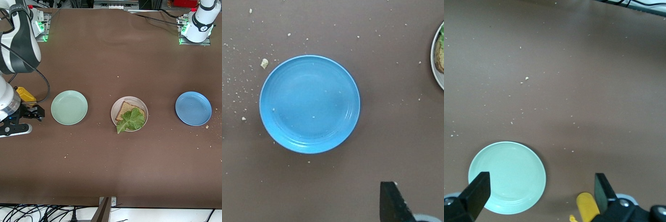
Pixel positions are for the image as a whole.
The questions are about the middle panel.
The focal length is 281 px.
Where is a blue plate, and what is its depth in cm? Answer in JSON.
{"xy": [310, 104], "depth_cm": 56.8}
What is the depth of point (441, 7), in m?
0.553
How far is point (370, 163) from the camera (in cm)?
59.4
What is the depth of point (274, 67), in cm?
56.2
